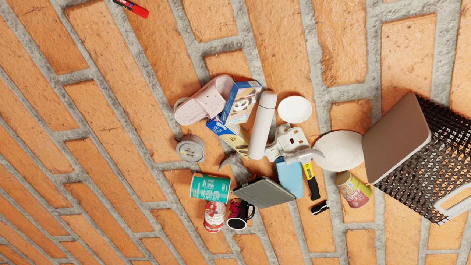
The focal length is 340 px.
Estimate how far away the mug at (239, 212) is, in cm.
137.7
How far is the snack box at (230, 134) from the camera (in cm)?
113.4
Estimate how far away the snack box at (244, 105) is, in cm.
103.4
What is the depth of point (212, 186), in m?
1.249
